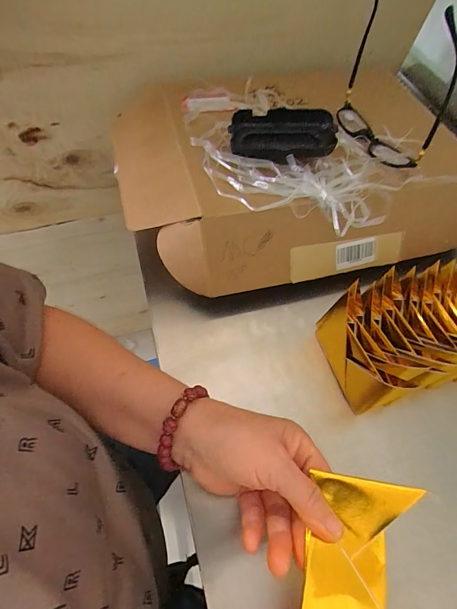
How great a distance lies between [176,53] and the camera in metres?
0.460

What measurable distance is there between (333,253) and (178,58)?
0.354 meters

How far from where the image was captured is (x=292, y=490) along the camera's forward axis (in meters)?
0.221

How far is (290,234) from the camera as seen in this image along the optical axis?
0.348 m

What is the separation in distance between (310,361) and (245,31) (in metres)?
0.433

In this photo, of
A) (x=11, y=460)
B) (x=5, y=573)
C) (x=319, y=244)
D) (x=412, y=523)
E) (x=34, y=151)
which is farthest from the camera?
(x=34, y=151)

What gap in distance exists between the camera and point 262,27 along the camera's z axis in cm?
45.4

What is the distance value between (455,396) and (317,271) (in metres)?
0.184

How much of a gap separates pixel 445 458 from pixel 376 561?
139mm

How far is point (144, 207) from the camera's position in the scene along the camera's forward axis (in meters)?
0.353

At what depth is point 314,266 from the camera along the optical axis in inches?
14.71

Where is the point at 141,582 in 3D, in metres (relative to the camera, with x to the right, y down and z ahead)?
(-0.067, 0.214, 0.259)

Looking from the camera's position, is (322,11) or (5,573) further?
(322,11)

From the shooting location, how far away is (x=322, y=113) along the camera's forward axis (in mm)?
359

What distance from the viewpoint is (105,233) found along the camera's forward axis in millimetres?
705

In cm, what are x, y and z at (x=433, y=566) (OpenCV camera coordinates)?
(16.2, 20.7, 26.8)

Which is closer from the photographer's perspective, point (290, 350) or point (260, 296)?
point (290, 350)

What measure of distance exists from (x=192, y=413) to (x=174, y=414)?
0.042 ft

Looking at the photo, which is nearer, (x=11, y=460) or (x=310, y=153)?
(x=11, y=460)

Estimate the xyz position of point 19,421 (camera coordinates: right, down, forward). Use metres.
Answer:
(-0.130, 0.073, 0.210)

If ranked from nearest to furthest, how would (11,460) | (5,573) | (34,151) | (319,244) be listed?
(5,573)
(11,460)
(319,244)
(34,151)

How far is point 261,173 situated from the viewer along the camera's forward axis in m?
0.342

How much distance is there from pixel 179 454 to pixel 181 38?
49.6 centimetres
